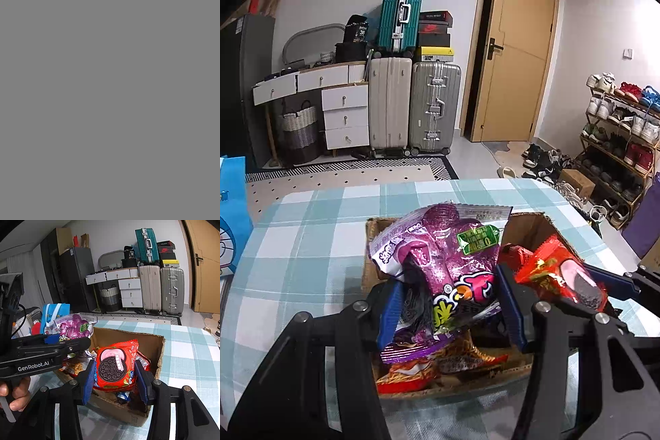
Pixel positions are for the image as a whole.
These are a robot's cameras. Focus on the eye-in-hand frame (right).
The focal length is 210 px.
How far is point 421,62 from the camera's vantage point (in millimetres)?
1730

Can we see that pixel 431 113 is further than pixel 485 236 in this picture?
Yes

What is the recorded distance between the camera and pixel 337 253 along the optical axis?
0.380 m

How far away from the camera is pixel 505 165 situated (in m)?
2.405

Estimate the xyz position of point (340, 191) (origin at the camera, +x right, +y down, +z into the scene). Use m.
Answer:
(-0.284, -0.080, 0.541)

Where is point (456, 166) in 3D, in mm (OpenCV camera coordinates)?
(172, -579, 2212)

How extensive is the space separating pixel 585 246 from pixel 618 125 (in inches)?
69.64

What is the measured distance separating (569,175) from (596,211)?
22.16 inches

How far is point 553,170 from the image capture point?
221.1cm

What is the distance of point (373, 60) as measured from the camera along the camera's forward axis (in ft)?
5.029

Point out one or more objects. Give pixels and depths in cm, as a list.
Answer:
- purple candy bag (445, 253): 10.8 cm

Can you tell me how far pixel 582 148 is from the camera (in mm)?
2244

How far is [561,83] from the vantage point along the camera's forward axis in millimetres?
2369

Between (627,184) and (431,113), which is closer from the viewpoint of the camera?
(627,184)

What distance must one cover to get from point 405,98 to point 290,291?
213.8cm

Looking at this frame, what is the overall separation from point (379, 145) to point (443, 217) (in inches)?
90.75

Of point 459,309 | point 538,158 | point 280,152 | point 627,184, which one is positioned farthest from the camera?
point 538,158

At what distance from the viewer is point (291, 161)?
1.911 metres
